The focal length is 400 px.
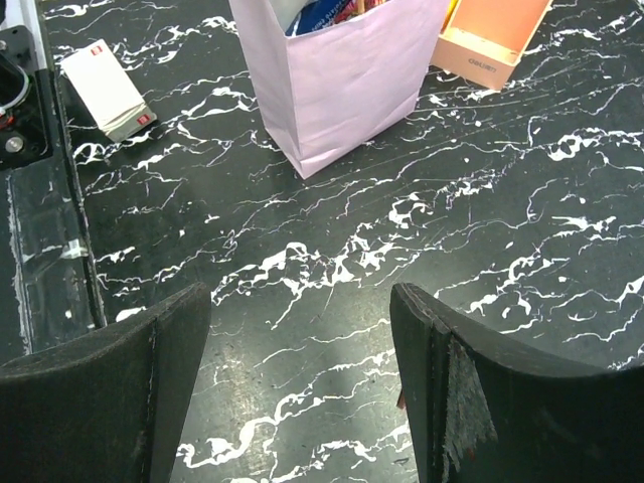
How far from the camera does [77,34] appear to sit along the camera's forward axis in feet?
1.642

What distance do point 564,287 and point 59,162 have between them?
1.838ft

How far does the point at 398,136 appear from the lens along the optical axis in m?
0.441

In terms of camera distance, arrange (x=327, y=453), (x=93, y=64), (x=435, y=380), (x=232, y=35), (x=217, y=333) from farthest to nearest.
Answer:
(x=232, y=35), (x=93, y=64), (x=217, y=333), (x=327, y=453), (x=435, y=380)

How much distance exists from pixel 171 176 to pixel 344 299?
0.234m

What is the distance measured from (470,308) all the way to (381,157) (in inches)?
7.22

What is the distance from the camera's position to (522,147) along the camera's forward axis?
43.2 centimetres

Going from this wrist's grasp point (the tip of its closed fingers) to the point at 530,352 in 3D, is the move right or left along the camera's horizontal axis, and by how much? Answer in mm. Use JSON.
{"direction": "right", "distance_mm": 52}

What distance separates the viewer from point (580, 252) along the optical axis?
1.302 ft

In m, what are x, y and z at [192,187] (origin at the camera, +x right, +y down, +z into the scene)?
(-0.142, -0.063, 0.433)

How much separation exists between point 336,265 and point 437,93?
0.235 m

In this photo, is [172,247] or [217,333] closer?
[217,333]

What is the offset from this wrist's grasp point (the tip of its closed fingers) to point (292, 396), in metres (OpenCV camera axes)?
(-0.020, 0.125, 0.219)

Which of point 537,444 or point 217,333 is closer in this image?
point 537,444

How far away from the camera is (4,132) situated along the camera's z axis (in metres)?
0.456

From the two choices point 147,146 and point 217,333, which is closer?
point 217,333

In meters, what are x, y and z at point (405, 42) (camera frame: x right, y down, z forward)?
(0.063, -0.155, 0.300)

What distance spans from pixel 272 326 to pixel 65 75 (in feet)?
1.330

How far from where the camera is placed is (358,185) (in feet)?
1.399

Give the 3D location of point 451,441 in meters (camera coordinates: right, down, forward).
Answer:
(0.030, 0.046, 0.091)

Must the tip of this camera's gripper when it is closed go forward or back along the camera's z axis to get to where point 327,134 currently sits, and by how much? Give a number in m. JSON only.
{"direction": "forward", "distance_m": 0.216}

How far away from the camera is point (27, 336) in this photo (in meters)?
0.392

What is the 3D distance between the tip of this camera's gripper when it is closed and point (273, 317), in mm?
250

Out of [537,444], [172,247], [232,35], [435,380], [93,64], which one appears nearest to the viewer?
[537,444]

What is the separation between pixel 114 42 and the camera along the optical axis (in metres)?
0.494

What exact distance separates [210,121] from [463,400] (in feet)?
1.447

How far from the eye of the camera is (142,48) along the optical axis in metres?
0.490
